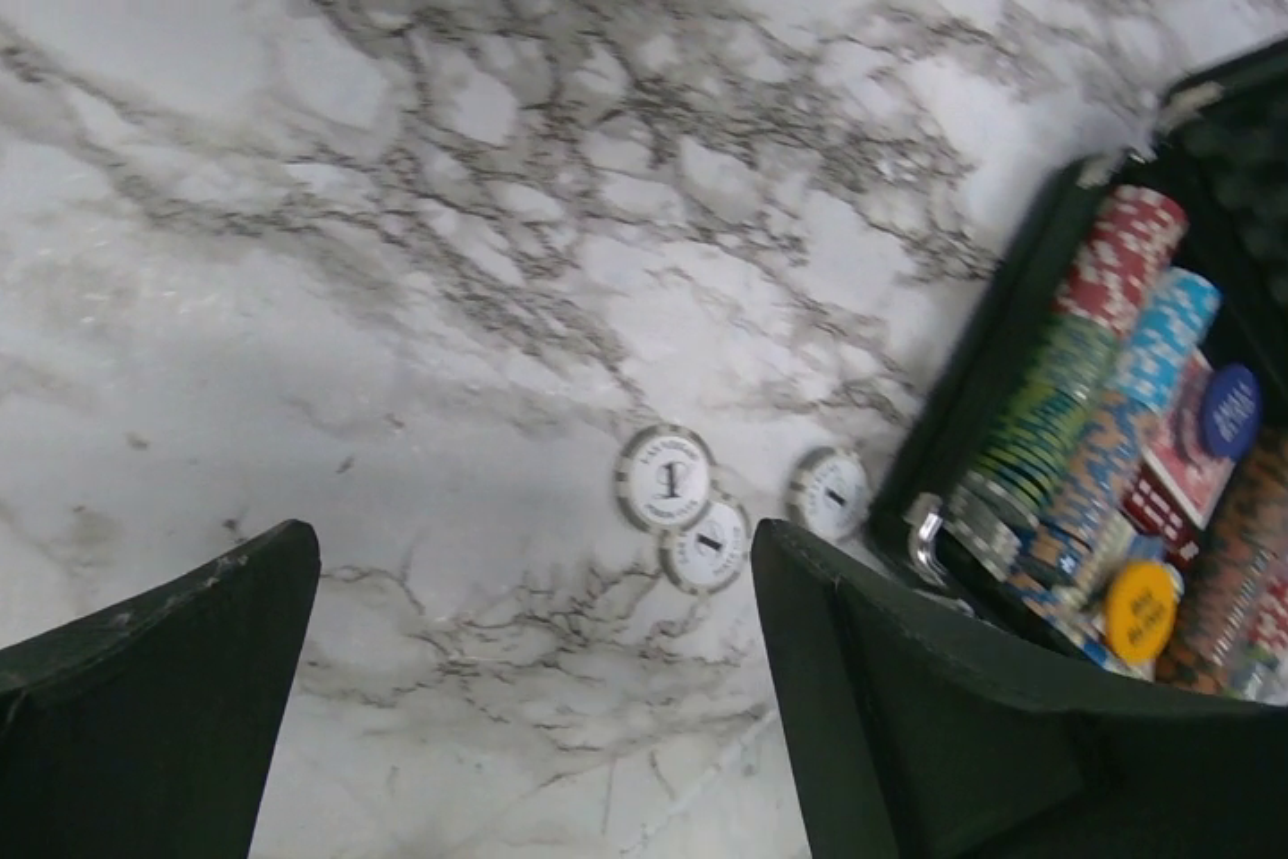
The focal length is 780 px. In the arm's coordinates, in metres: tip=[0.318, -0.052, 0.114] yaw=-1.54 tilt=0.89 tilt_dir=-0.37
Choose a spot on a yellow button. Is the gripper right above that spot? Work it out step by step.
Yellow button: at (1140, 595)
Going straight down, the gripper lands at: (407, 479)
Offset right in the picture ≈ 0.331 m
Offset up in the picture ≈ -0.068 m
Picture right, in the arm's axes = (cos(yaw), sin(yaw)) = (cos(-1.54), sin(-1.54)) = (0.031, -1.000)
Picture up, in the arm's axes = (-sin(yaw), cos(yaw)) = (1.000, 0.031)
Move = offset right × picture right + offset up × picture up = 0.331 × (0.031, -1.000) + (-0.068) × (1.000, 0.031) = (-0.058, -0.333) m
New position = tip + move = (0.318, -0.052) + (-0.058, -0.333) = (0.260, -0.385) m
Length of the move = √((-0.058)² + (-0.333)²) = 0.338 m
Lined up (within 0.02 m)? 0.338 ≥ 0.02, so no
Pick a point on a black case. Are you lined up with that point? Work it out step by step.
Black case: at (1235, 160)
Going straight down, the gripper lands at: (407, 479)
Offset right in the picture ≈ 0.344 m
Offset up in the picture ≈ 0.124 m
Picture right, in the arm's axes = (cos(yaw), sin(yaw)) = (cos(-1.54), sin(-1.54)) = (0.031, -1.000)
Picture up, in the arm's axes = (-sin(yaw), cos(yaw)) = (1.000, 0.031)
Move = offset right × picture right + offset up × picture up = 0.344 × (0.031, -1.000) + 0.124 × (1.000, 0.031) = (0.135, -0.340) m
New position = tip + move = (0.318, -0.052) + (0.135, -0.340) = (0.453, -0.392) m
Length of the move = √(0.135² + (-0.340)²) = 0.366 m
Lined up (within 0.02 m)? 0.366 ≥ 0.02, so no
